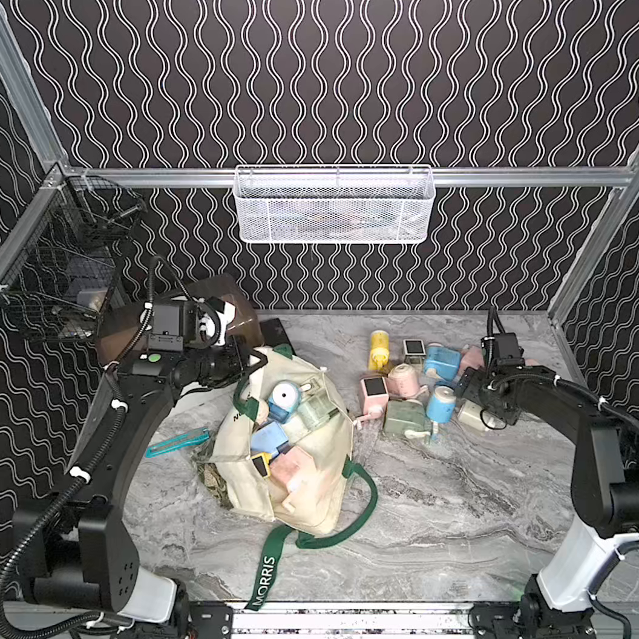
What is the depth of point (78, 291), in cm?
85.5
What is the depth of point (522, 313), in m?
1.241
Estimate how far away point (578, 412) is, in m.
0.572
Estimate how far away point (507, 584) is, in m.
0.806
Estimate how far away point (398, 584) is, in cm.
80.8
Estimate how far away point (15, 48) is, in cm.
77.7
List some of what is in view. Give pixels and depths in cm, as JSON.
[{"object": "white wire basket", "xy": [399, 209], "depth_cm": 88.3}, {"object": "teal utility knife", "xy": [203, 434], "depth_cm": 98.1}]
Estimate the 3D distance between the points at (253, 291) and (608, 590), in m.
1.005
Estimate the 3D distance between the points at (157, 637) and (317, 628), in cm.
26.0
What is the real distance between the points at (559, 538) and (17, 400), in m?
1.041
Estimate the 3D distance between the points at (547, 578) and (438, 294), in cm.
75.5
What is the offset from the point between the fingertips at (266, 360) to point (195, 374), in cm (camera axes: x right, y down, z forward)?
-9.2, 2.1, -13.3
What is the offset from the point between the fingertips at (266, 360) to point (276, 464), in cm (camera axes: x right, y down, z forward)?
1.1, 20.8, 8.4
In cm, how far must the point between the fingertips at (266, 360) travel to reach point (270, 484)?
25.9
